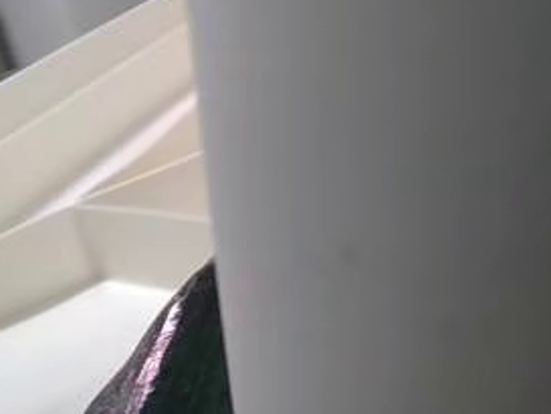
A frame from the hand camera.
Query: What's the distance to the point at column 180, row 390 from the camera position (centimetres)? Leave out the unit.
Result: 6.6
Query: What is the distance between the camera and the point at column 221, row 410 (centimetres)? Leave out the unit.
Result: 6.4
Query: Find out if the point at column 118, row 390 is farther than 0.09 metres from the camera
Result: No
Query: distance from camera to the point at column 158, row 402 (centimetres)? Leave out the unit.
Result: 6.5
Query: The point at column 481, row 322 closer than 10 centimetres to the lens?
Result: Yes
